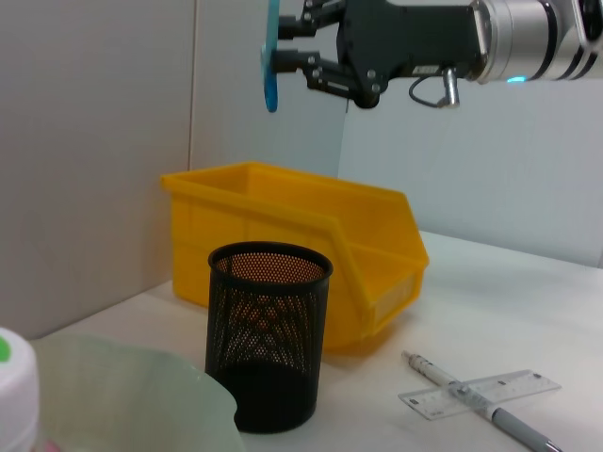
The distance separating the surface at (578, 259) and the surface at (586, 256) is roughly eleven millimetres.
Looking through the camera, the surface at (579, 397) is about four hundred fifty-five millimetres away.
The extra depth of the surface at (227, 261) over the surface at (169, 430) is eighty-eight millimetres.
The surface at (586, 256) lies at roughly eight hundred one millimetres from the camera.
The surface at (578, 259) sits eight hundred six millimetres from the camera.
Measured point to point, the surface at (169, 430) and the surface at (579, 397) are three hundred twenty-four millimetres apart.
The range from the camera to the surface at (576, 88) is seven hundred sixty-seven millimetres.
